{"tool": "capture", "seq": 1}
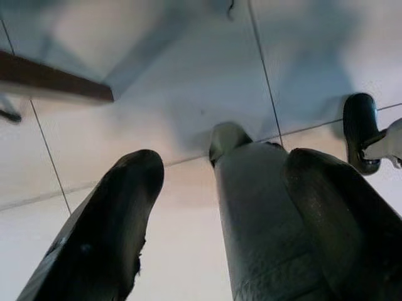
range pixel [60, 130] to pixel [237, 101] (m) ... 0.401
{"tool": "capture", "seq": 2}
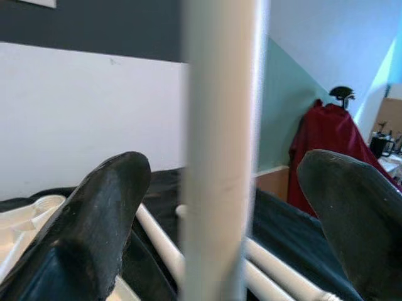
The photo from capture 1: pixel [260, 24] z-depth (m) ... 0.540
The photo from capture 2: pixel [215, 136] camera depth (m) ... 0.074
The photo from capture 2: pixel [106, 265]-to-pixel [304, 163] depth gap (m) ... 0.036
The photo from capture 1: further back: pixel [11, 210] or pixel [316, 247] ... pixel [11, 210]
